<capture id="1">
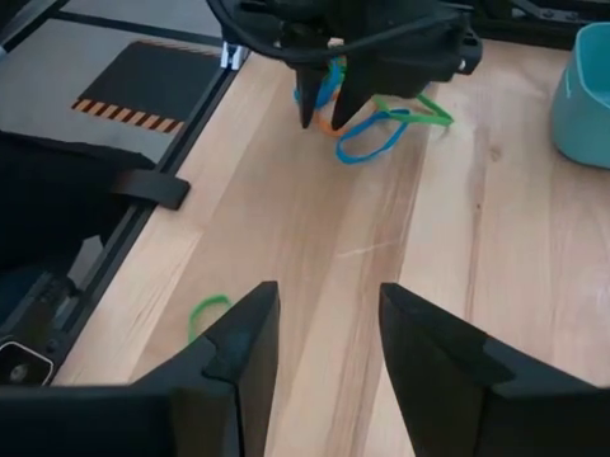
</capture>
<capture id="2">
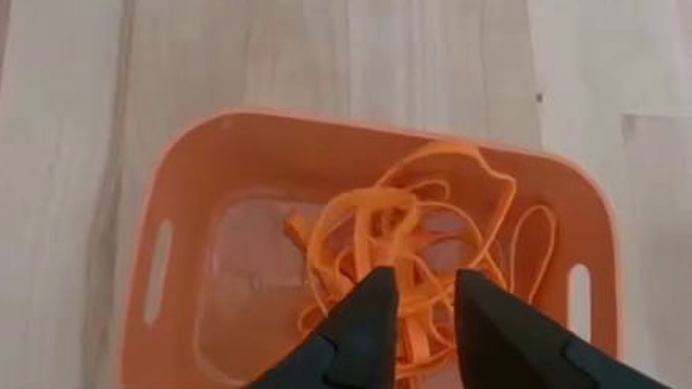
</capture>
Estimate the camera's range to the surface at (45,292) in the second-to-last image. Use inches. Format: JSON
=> {"answer_in": 9.1}
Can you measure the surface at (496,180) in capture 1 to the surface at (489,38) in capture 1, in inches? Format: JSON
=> {"answer_in": 7.4}
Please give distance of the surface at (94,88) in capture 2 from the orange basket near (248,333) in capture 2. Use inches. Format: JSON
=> {"answer_in": 4.6}
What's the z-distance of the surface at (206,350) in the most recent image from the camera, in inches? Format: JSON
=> {"answer_in": 7.6}
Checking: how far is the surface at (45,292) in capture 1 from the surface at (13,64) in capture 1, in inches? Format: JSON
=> {"answer_in": 81.0}
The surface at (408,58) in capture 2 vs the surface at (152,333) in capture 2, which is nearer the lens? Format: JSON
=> {"answer": "surface at (152,333) in capture 2"}
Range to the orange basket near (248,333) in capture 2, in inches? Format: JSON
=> {"answer_in": 7.8}
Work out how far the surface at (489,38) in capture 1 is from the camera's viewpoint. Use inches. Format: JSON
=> {"answer_in": 16.4}
